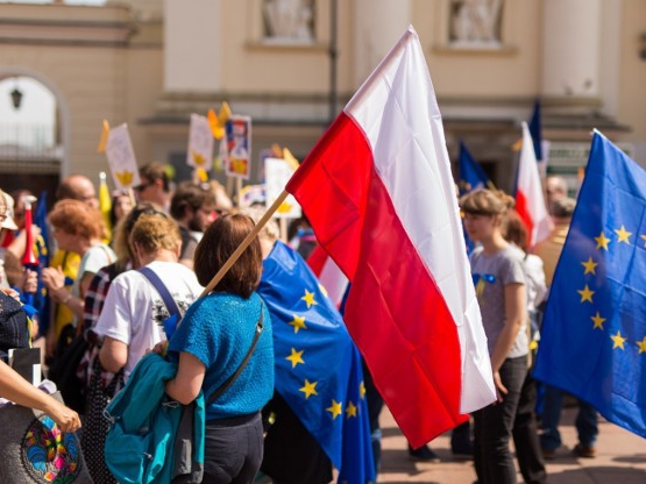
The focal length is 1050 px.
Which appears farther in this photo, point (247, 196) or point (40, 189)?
point (40, 189)

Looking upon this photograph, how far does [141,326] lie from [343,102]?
17.2 metres

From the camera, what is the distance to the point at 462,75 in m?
21.0

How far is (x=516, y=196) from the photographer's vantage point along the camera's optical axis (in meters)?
8.86

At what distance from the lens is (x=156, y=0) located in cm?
2202

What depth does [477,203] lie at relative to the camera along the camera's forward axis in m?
5.39

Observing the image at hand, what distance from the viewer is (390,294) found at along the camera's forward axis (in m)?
3.96

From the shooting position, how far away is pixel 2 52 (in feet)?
70.3

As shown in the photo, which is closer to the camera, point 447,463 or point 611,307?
point 611,307

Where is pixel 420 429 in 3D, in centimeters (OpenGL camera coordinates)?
(37, -71, -396)

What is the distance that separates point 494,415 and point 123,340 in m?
1.99

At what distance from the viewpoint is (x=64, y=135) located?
21.7 metres

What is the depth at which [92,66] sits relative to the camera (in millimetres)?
21566

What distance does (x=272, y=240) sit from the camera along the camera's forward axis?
5.17 meters

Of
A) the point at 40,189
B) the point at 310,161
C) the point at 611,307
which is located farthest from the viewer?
the point at 40,189

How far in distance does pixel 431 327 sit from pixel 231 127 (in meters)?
6.32

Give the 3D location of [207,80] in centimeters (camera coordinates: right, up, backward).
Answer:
(-226, 316, -2065)

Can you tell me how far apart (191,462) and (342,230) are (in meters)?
1.01

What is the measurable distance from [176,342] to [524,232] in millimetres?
3338

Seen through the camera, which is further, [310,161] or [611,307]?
[611,307]

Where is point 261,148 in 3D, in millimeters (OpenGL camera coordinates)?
(-1220, 1854, -20815)

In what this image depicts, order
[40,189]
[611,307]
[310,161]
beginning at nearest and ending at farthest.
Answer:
1. [310,161]
2. [611,307]
3. [40,189]

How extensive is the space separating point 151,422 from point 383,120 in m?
1.41
